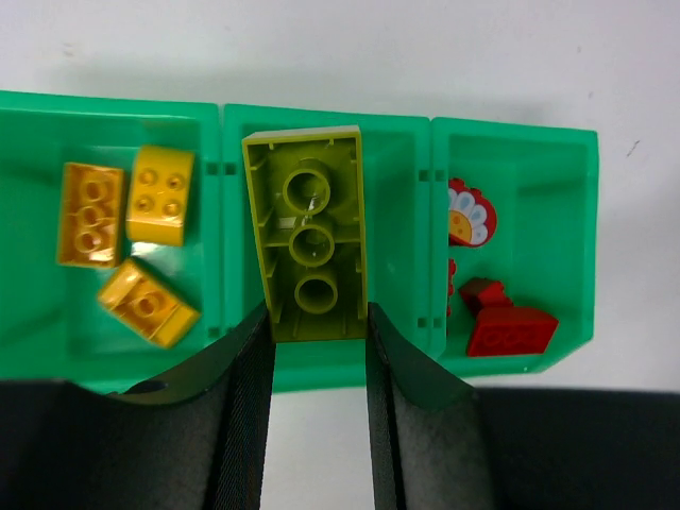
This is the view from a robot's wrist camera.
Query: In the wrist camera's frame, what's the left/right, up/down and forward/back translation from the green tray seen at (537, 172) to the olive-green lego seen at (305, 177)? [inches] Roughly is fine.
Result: Left 6 inches, down 2 inches and back 7 inches.
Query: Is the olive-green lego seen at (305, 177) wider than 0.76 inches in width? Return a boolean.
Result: True
